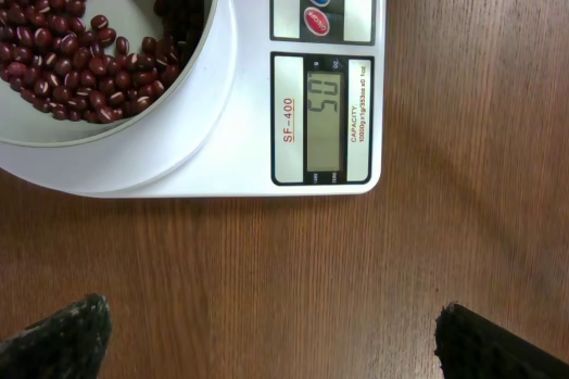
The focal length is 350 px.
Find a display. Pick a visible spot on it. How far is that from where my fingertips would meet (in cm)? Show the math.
Where the fingertips would meet: at (276, 321), depth: about 9.5 cm
Display: at (324, 103), depth: about 18.8 cm
Ahead = object depth - fingertip depth = 18.8 - 9.5 = 9.3 cm
Right of the fingertips: about 2.4 cm
Down from the fingertips: about -8.3 cm
Straight-line distance = sqrt(ahead^2 + right^2 + down^2) = sqrt(9.3^2 + 2.4^2 + (-8.3)^2) = 12.7 cm
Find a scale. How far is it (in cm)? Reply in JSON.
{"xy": [263, 129], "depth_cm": 18.3}
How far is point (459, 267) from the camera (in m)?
0.224
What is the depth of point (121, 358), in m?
0.220
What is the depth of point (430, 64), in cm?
20.7
